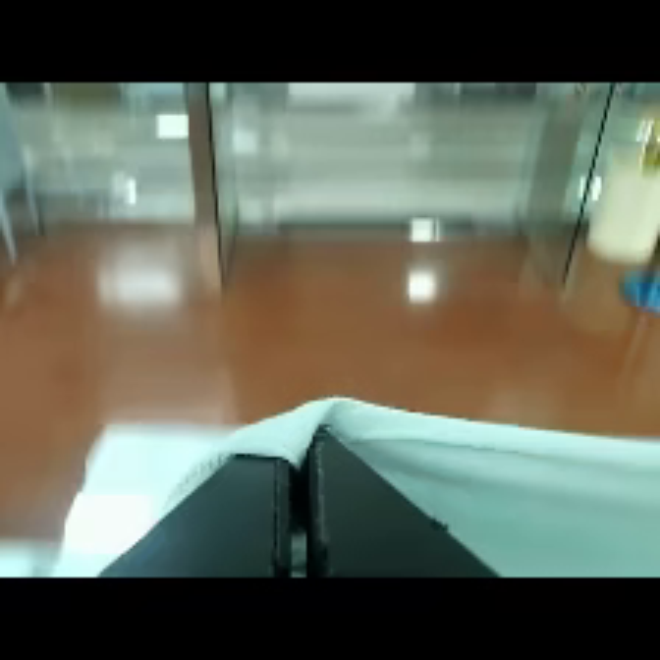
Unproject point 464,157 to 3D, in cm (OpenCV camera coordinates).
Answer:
(25.8, -30.4, 116.9)

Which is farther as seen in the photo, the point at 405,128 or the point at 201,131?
the point at 405,128

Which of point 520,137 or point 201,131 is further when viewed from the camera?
point 520,137

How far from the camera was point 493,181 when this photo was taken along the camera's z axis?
119.2cm

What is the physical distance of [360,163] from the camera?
1.171 metres

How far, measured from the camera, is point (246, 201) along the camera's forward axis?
1.206 metres

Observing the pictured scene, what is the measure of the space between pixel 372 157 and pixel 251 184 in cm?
20.6

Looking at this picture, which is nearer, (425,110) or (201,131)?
(201,131)

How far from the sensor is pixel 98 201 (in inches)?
47.92

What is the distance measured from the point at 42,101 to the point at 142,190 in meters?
0.203

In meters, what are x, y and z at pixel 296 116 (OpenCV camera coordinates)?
(-0.018, -0.358, 1.122)

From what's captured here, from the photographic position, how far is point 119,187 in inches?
47.31

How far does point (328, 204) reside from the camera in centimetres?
121.0

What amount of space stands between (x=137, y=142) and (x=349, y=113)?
0.348m

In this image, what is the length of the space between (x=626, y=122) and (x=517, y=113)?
175mm

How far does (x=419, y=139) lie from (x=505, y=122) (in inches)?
5.42

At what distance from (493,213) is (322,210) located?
295 mm

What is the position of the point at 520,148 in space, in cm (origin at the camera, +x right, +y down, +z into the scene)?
(34.8, -31.7, 116.0)

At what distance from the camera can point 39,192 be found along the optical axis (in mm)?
1208

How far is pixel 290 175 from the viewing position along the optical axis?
3.869ft

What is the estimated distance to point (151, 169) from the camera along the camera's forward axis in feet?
3.878
